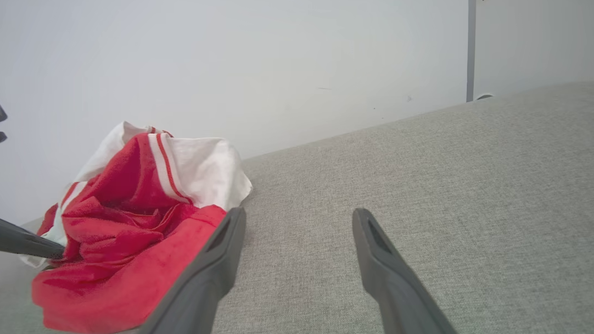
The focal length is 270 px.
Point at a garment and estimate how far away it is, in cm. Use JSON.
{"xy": [125, 234], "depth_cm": 21.0}
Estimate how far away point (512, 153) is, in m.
0.229
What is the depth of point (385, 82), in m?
0.494
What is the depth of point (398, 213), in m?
0.207
